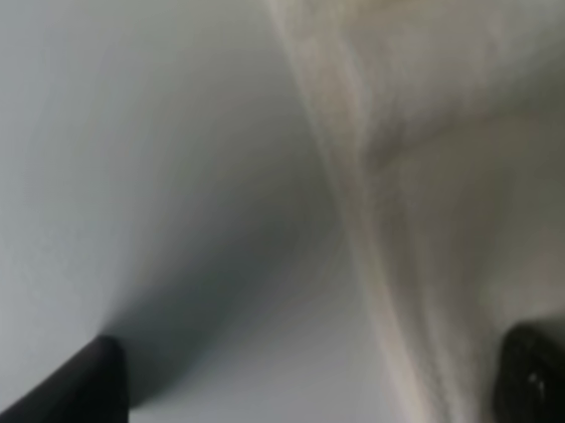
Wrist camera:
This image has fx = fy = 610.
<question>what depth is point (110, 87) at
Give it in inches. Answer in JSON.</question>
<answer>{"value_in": 3.8}</answer>
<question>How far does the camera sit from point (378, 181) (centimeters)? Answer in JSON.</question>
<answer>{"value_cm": 10.6}</answer>
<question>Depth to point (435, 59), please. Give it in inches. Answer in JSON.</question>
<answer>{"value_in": 3.8}</answer>
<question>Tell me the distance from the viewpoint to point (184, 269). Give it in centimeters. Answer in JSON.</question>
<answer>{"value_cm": 11.2}</answer>
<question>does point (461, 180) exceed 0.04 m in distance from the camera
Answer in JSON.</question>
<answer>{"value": true}</answer>
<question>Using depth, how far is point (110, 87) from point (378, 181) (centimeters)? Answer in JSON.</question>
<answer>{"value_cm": 4.7}</answer>
